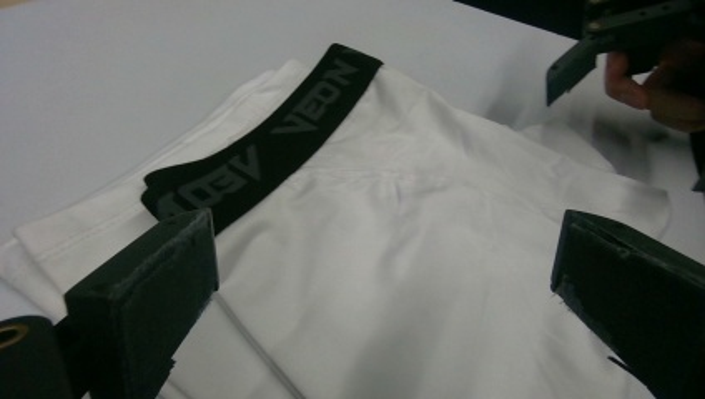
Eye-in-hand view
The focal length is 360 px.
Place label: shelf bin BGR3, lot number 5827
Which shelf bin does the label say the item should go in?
Bin BGR3
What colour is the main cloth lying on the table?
White
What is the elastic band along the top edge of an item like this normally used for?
It holds the clothing snugly in place around the waist.
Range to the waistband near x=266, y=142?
Approximately 194 millimetres.
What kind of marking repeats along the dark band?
Grey angular lettering
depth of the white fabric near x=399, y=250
Approximately 171 millimetres.
